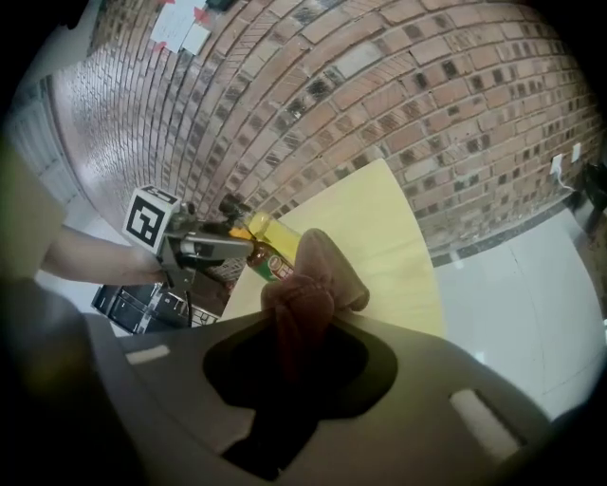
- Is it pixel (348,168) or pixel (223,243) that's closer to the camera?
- pixel (223,243)
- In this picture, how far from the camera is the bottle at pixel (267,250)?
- 21.0 cm
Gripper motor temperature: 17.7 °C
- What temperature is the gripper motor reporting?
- The gripper motor is reporting 17.7 °C.
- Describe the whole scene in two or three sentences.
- A pale yellow table stands beside a patterned wall in a room with a light, shiny floor. In front of the camera is a soft pinkish item, with bottles close to it. On the left, a person's arm reaches toward a device carrying a black-and-white square marker.
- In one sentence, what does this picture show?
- A wide-angle camera view shows a gripper holding a pinkish cloth-like item over a pale yellow table, with bottles and another device nearby.
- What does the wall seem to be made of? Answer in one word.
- Brick
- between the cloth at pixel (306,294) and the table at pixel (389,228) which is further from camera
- the table
